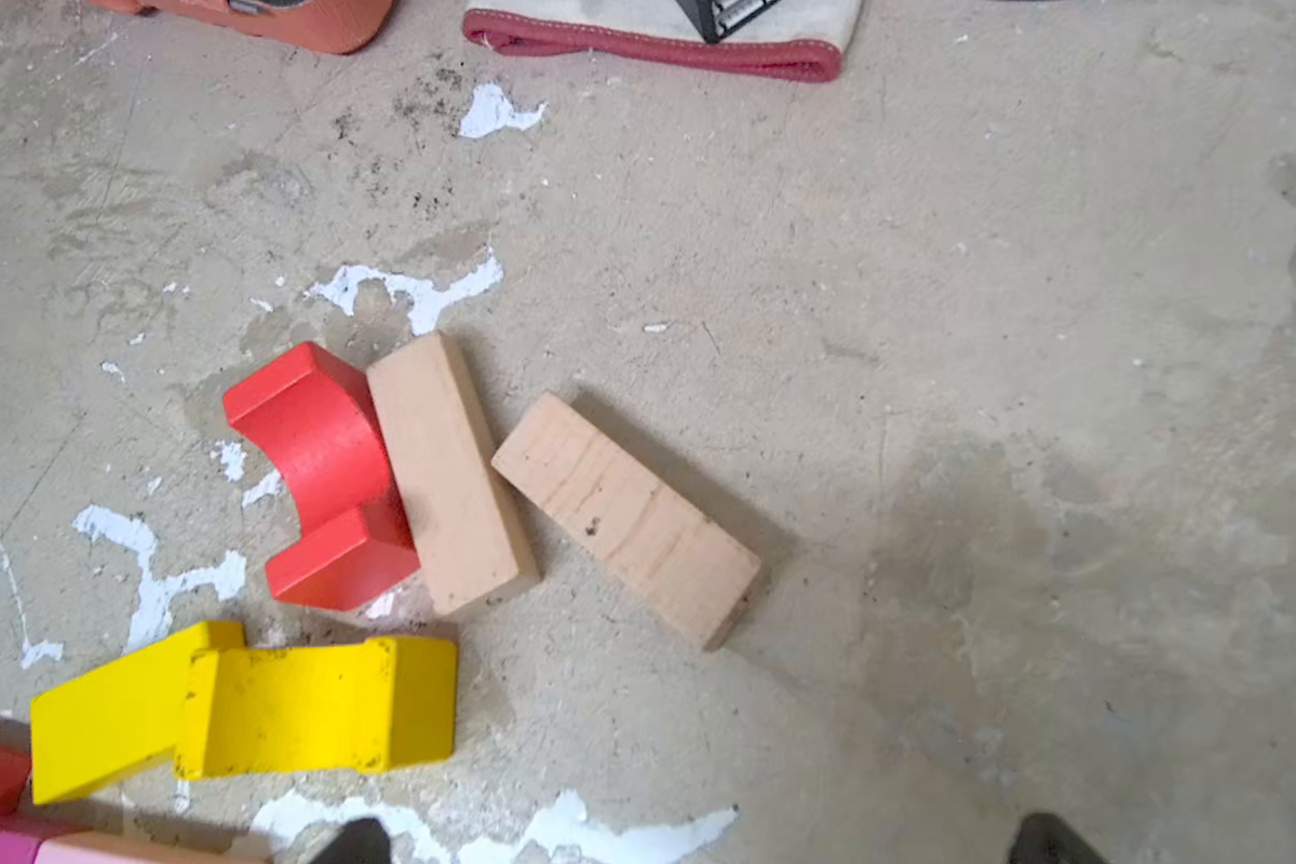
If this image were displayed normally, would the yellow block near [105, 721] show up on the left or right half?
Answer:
left
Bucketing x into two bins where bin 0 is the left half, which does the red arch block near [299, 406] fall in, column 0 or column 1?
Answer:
column 0
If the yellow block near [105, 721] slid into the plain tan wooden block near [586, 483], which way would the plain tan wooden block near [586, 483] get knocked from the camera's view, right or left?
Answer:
right
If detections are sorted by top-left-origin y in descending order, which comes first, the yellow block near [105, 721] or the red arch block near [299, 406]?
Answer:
the yellow block
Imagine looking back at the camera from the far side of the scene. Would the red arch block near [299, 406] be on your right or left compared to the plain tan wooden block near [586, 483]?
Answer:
right
